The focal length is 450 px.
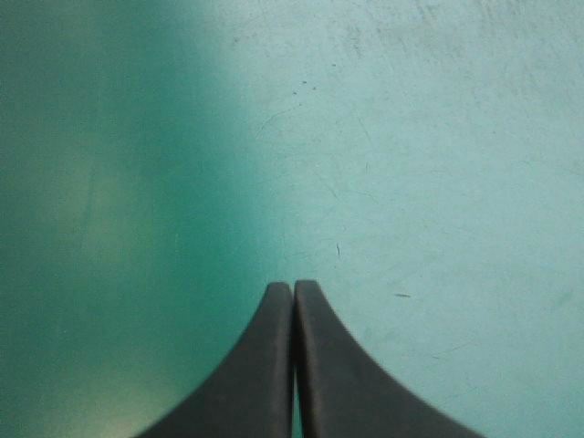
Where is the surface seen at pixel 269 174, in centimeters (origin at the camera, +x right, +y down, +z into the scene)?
(-1.4, -1.6, 33.8)

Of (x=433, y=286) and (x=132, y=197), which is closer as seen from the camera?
(x=433, y=286)

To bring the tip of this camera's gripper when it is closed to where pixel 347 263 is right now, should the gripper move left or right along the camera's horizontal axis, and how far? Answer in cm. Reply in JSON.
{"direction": "right", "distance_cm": 3.8}

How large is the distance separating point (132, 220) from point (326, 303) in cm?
26.3

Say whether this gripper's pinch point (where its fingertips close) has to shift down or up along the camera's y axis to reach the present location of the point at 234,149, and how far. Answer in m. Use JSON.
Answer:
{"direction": "up", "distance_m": 0.068}

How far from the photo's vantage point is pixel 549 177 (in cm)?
31.9

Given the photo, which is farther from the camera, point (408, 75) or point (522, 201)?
point (408, 75)

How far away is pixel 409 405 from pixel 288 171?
0.912 feet

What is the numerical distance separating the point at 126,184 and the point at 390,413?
0.317m

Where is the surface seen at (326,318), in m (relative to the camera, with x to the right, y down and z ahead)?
(0.008, 0.026, 0.095)

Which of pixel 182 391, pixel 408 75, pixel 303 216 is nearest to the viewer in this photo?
pixel 182 391

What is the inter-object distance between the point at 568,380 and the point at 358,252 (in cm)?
14.1

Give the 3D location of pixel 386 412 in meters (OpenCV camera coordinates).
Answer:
(0.014, 0.030, 0.063)

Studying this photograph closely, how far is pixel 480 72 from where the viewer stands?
36.2 cm

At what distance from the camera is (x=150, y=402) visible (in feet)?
0.913

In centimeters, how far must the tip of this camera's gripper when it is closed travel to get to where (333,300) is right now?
18.1

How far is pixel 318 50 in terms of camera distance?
1.264 feet

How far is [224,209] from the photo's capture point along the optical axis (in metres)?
0.329

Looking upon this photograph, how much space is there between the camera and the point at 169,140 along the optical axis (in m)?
0.360

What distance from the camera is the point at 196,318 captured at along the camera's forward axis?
0.297m

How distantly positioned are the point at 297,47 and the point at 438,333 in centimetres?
25.3

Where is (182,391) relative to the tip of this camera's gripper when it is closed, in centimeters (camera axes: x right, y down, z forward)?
(-6.7, 8.9, 16.0)

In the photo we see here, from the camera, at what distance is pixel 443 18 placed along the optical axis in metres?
0.389

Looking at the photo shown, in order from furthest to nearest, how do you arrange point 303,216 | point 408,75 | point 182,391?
point 408,75 → point 303,216 → point 182,391

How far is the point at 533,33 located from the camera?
1.229ft

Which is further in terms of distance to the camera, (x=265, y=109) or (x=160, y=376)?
(x=265, y=109)

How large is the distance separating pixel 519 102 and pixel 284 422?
1.150 feet
